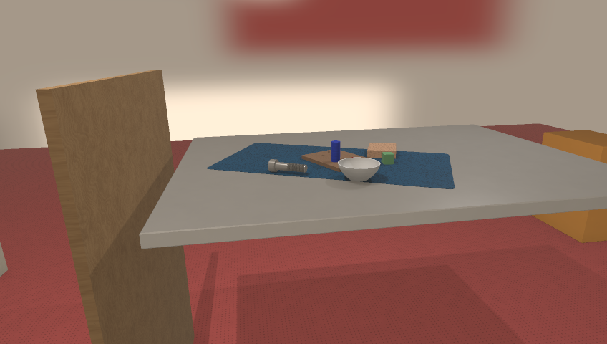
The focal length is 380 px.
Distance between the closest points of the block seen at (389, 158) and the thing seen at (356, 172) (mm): 93
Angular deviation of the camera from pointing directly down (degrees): 73
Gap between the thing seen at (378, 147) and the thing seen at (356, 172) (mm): 145
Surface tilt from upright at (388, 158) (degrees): 1
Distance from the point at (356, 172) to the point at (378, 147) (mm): 267
